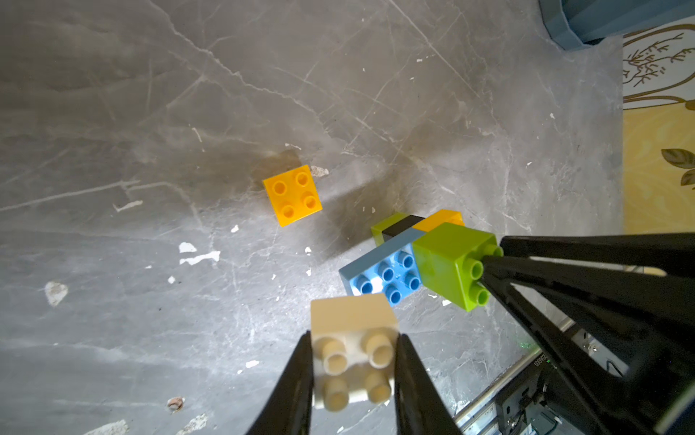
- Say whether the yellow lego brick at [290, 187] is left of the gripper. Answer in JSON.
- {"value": true}
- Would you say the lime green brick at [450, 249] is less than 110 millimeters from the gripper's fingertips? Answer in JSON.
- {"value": true}
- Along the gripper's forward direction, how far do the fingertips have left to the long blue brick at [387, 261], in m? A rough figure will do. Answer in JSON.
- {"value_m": 0.06}
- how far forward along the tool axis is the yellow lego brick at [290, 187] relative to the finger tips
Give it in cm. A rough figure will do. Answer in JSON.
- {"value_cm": 9}
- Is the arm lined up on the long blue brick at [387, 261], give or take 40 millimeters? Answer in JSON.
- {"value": true}
